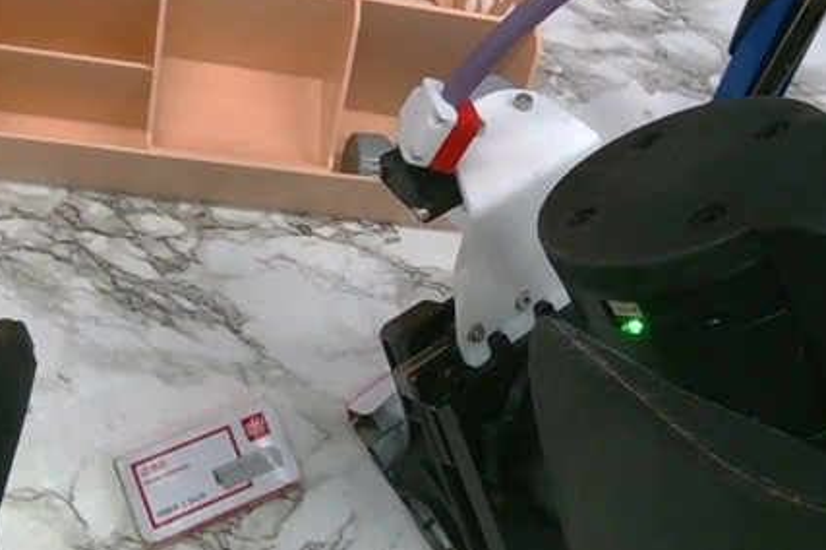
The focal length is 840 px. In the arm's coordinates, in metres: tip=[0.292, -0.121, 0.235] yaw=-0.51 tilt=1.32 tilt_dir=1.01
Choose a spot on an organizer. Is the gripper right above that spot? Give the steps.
Organizer: at (182, 101)
Spot straight below the gripper: (179, 500)
Gap right in the picture ≈ -0.011 m
Gap up in the picture ≈ 0.177 m
Picture right, in the arm's axes = (cos(yaw), sin(yaw)) = (cos(-0.51), sin(-0.51)) = (0.873, -0.488)
Picture up, in the arm's axes = (-sin(yaw), cos(yaw)) = (0.488, 0.873)
Move = gap right · picture right + gap up · picture up = -0.011 · (0.873, -0.488) + 0.177 · (0.488, 0.873) = (0.077, 0.160) m
Goal = tip + move = (0.292, -0.121) + (0.077, 0.160) = (0.369, 0.039) m
Distance to move = √(0.077² + 0.160²) = 0.178 m
Lined up (within 0.02 m)? 0.178 ≥ 0.02, so no
